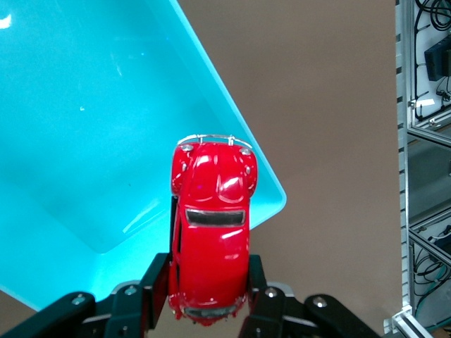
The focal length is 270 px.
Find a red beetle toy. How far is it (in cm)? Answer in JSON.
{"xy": [212, 232], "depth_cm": 12.7}
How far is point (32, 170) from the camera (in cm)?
28.3
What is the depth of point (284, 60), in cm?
30.1
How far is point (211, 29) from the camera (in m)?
0.271
